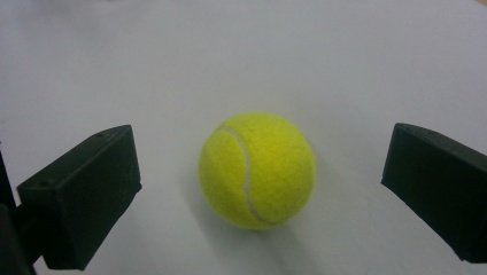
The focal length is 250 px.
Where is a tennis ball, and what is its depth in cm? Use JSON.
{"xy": [257, 170], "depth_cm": 11.5}
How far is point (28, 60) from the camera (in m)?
0.234
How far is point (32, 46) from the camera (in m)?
0.244
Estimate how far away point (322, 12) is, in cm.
28.1
